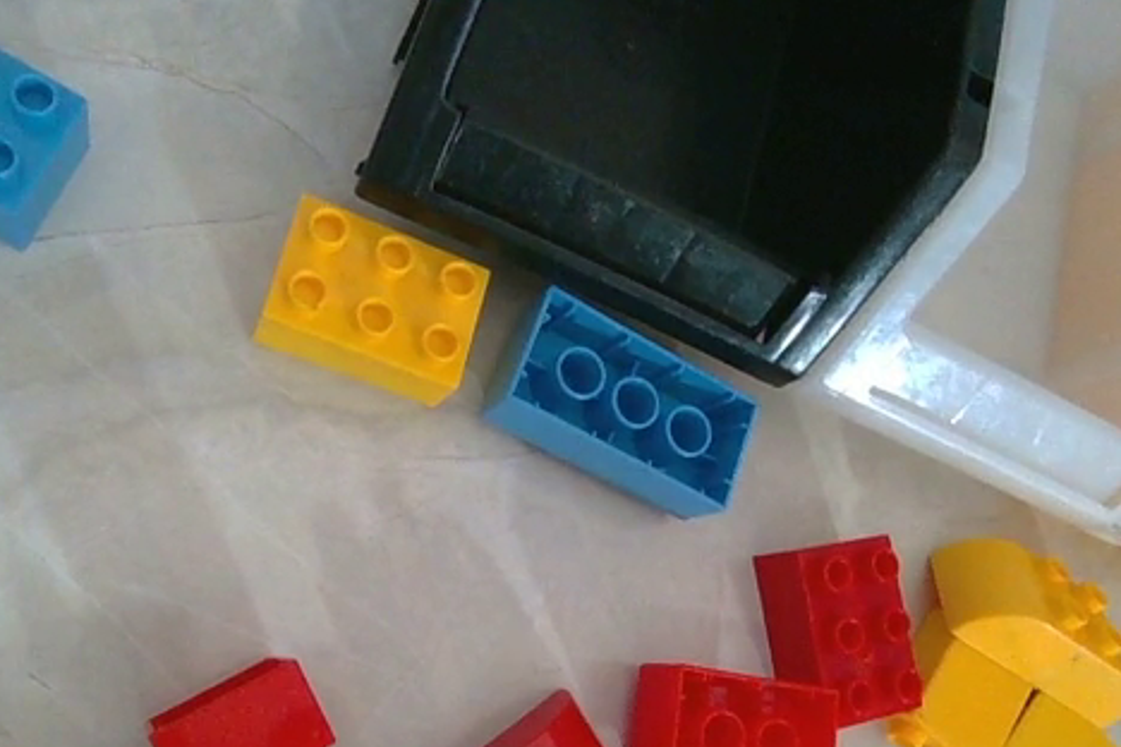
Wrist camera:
Placing cropped thumbnails of the light blue brick @ 604,401 and the yellow brick @ 377,305 side by side in their original left-to-right order, which would be at the left end, the light blue brick @ 604,401 or the yellow brick @ 377,305?
the yellow brick
If sunlight bounced off a mirror at the yellow brick @ 377,305 and landed on the light blue brick @ 604,401, which way in the frame would the reflected light travel, right or left?
right
